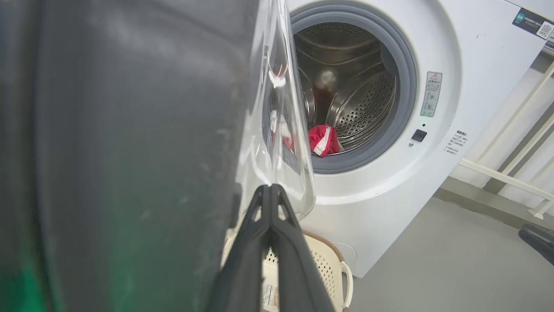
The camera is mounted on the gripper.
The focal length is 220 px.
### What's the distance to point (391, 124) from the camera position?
0.436 m

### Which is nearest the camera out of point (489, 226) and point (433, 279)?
point (433, 279)

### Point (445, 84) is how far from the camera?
0.384 m

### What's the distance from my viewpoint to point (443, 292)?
0.675 m

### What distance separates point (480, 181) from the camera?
1.341 m

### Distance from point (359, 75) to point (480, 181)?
1.302 m

